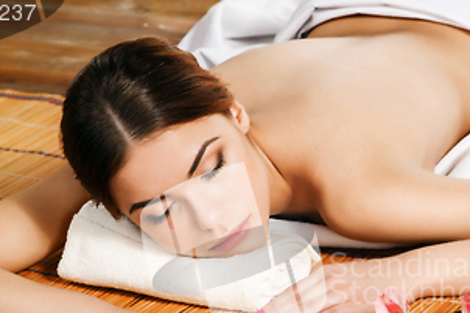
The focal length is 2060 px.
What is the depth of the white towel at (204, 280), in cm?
224.4
